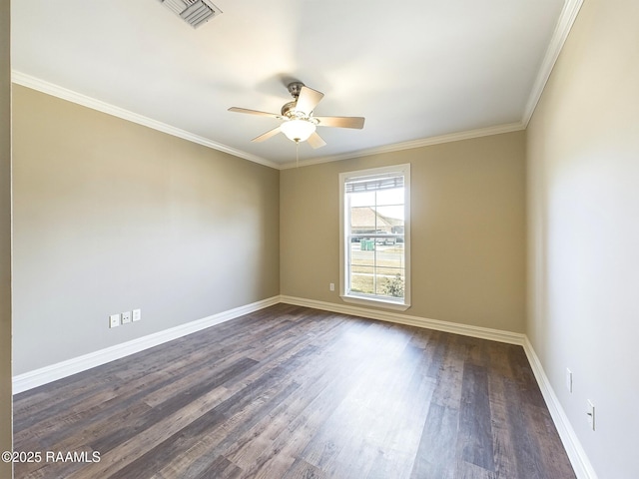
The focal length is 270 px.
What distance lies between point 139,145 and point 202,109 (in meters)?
0.85

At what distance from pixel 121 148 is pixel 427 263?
3.86 meters

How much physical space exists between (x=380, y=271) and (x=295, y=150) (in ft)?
7.39

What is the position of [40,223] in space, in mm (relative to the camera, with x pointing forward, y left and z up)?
(2273, 2380, 141)

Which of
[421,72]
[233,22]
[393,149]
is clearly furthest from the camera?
[393,149]

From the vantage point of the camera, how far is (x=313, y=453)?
5.10 feet

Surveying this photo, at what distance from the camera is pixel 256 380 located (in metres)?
2.32

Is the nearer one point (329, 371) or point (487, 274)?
point (329, 371)

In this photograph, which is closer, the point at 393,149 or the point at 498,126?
the point at 498,126

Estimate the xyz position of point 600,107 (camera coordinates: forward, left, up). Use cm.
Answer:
(124, -131, 61)

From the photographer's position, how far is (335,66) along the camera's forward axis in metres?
2.05

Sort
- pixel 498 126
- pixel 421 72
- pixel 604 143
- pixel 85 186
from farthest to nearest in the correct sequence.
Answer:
1. pixel 498 126
2. pixel 85 186
3. pixel 421 72
4. pixel 604 143

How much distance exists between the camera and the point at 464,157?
337cm

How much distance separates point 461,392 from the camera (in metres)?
2.14

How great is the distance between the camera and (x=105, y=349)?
2650 millimetres

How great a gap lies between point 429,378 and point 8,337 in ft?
8.62

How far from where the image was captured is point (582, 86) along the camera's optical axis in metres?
1.44

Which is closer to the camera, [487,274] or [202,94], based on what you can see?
[202,94]

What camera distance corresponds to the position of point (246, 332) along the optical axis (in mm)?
3406

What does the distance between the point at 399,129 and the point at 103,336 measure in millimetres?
3935

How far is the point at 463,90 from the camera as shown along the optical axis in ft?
7.81

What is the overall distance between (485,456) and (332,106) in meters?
2.96

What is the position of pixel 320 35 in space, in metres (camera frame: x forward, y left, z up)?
(1.75, -0.01, 1.34)
